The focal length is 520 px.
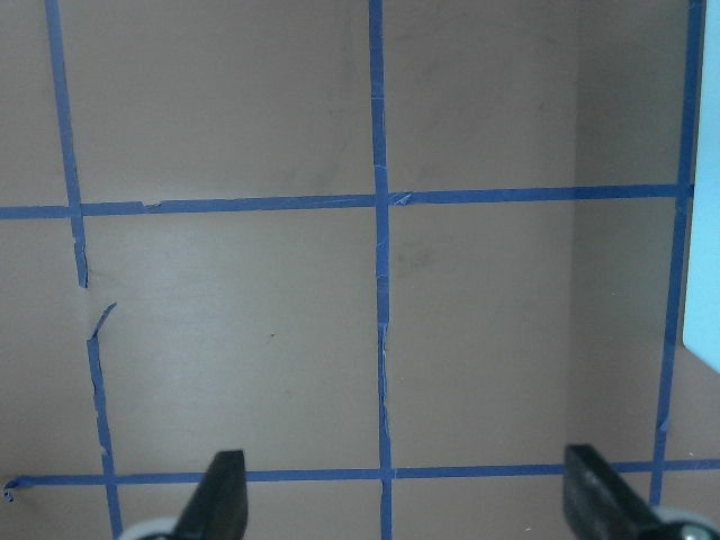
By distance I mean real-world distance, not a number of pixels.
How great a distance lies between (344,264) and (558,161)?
187mm

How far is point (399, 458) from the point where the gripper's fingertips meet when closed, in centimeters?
31.8

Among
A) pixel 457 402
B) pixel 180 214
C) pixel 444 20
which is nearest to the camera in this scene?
pixel 444 20

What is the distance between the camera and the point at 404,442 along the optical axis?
1.493 feet

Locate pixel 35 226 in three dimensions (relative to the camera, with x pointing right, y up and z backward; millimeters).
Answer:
(-269, 32, -421)

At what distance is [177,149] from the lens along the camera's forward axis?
408mm

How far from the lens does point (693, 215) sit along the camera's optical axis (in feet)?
1.347

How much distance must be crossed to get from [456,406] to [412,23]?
312 millimetres

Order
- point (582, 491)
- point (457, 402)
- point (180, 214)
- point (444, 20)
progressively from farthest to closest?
point (457, 402)
point (180, 214)
point (444, 20)
point (582, 491)

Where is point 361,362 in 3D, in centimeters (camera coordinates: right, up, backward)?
(-0.4, -8.2, -44.1)

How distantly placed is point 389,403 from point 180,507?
0.215 metres

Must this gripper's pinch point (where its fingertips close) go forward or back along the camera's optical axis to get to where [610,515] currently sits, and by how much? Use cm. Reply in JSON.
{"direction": "back", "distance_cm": 4.2}

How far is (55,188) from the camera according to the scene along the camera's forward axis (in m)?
0.415

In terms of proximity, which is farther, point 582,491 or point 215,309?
point 215,309

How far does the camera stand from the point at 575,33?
0.388m

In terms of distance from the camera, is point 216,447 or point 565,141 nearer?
point 565,141

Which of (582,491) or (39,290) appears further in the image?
(39,290)

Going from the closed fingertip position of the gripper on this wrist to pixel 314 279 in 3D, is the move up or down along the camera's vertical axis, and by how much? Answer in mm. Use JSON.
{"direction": "up", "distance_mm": 49}

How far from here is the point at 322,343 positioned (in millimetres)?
438

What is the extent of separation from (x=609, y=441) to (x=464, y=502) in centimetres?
13.8

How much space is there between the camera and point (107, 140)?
1.335 ft

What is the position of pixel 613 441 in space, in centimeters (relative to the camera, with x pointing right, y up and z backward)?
(21.5, -15.3, -45.2)

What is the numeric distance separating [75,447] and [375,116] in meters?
0.387

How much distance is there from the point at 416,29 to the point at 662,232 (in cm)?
25.1

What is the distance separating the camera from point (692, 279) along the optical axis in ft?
1.361

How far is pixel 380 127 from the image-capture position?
0.403m

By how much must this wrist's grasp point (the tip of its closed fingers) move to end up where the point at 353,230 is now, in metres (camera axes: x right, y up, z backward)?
(-0.021, 0.089, -0.259)
